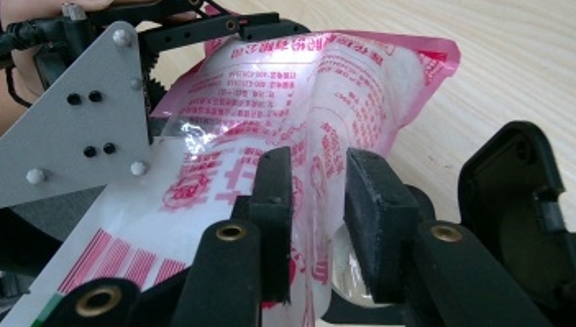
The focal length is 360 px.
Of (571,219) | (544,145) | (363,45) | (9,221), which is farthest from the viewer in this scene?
(9,221)

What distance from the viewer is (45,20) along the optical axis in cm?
13.0

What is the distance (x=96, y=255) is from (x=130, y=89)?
6.4 centimetres

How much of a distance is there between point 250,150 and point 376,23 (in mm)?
253

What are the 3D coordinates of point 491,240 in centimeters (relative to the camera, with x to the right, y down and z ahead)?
(8.9, 3.4, 15.6)

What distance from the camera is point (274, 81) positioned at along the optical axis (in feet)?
0.560

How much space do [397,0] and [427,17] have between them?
0.036 metres

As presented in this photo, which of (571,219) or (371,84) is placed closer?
(371,84)

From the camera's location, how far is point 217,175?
14.8 cm

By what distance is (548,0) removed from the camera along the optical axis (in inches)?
11.67

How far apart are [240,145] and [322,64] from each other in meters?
0.051

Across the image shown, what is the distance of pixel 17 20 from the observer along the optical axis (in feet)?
0.494

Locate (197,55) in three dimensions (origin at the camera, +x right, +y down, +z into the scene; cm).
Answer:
(-10.4, -12.5, 40.7)

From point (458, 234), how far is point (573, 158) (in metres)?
0.248

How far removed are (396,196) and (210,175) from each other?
0.089 meters

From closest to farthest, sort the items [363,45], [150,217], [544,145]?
[544,145], [150,217], [363,45]

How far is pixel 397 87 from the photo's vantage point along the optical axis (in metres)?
0.180

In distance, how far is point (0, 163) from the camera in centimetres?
12.7

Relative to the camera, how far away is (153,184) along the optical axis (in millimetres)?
153

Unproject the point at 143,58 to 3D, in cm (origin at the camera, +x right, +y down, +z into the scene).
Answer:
(-7.1, -5.2, 17.4)

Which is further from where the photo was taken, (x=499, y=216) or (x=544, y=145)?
(x=499, y=216)

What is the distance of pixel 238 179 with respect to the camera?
0.143 metres

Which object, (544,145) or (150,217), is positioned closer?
(544,145)
